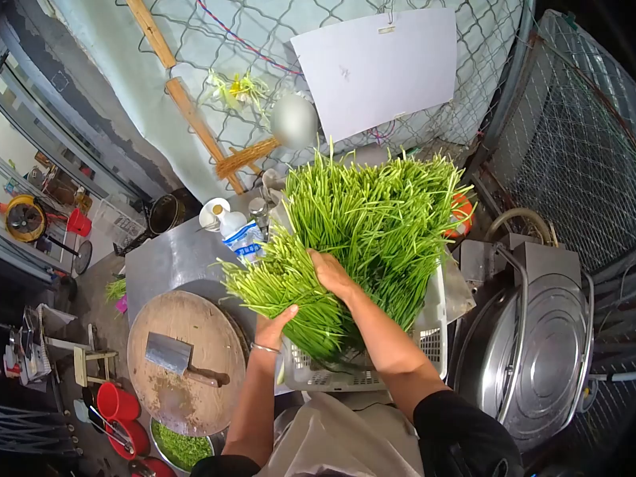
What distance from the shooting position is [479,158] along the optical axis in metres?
1.259

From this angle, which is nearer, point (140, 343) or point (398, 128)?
point (140, 343)

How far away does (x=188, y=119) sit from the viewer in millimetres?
607

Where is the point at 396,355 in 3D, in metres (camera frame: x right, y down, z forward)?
(0.133, 0.192, 0.360)

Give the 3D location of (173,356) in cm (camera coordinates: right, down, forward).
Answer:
(-41.0, 34.9, 56.5)

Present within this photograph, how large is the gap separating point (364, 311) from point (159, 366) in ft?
2.067

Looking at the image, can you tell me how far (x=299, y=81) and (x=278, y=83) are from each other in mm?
68

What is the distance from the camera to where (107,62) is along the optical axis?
30.0 centimetres

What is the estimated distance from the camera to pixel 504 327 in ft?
1.608

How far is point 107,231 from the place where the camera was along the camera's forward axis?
1414 mm

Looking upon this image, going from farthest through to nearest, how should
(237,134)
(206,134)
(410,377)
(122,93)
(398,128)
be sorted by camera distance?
(398,128)
(237,134)
(206,134)
(122,93)
(410,377)

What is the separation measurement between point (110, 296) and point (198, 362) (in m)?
1.347

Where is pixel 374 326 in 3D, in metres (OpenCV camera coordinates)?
(0.100, 0.153, 0.406)

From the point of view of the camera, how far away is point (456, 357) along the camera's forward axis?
2.132ft

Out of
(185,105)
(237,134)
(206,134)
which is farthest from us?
(237,134)

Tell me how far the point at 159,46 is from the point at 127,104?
17.1 centimetres

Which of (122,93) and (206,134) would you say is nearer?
(122,93)

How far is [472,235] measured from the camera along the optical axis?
4.701ft

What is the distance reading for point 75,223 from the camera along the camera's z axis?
5.074ft

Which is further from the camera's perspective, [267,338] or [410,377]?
[267,338]

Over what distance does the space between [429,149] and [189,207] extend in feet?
5.793

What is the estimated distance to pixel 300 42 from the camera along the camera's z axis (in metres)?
0.487

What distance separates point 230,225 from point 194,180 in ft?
1.020
